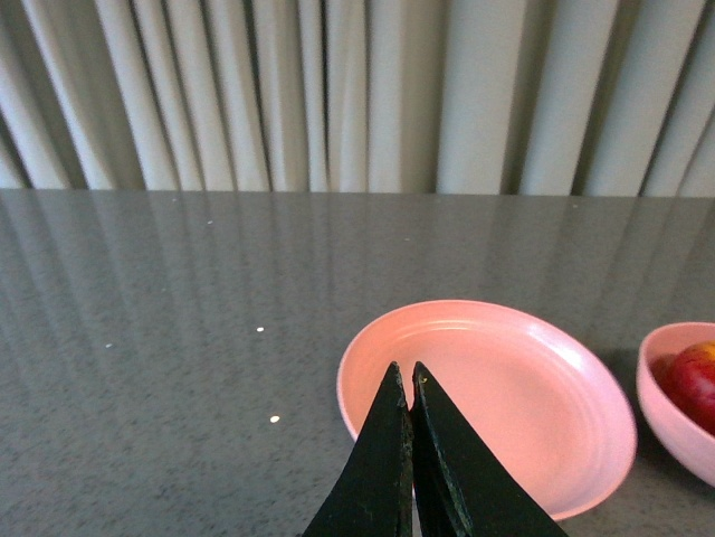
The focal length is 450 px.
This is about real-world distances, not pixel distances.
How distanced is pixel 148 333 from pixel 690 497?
1.369 ft

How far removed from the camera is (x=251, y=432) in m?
0.305

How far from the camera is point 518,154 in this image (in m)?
0.686

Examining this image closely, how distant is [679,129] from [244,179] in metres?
0.633

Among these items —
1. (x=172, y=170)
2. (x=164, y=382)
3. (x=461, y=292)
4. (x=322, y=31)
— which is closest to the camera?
(x=164, y=382)

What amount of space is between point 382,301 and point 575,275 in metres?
0.226

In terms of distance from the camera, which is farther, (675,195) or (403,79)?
(675,195)

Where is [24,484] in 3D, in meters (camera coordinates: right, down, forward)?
(-0.202, 0.127, 0.268)

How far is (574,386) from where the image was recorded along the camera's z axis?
33.2 cm

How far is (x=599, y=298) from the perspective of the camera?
45.6 cm

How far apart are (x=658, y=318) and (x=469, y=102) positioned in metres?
0.364

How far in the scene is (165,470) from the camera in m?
0.279

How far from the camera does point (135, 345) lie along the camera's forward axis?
38.0cm

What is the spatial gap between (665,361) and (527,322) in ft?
0.326

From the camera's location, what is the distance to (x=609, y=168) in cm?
66.1

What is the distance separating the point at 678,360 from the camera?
11.79 inches

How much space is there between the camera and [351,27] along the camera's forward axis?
54.8cm

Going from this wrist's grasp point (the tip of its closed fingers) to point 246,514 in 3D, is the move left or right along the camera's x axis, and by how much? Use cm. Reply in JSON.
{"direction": "left", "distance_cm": 7.3}

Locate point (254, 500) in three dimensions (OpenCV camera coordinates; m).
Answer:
(-0.061, 0.133, 0.262)

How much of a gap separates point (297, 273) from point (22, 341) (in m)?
0.255

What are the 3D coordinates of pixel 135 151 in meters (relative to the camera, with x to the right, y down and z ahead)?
(-0.334, -0.186, 0.668)

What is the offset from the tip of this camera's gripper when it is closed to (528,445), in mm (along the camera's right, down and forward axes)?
(106, 93, 195)

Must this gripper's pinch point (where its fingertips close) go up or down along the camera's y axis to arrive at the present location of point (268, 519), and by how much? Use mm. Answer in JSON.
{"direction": "down", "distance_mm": 118}

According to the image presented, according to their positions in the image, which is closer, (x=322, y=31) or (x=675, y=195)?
(x=322, y=31)

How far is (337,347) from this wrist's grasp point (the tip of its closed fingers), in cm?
28.5

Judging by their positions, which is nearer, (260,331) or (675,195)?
(260,331)

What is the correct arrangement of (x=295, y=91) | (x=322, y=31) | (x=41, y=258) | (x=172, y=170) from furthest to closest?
(x=172, y=170) > (x=295, y=91) > (x=322, y=31) > (x=41, y=258)
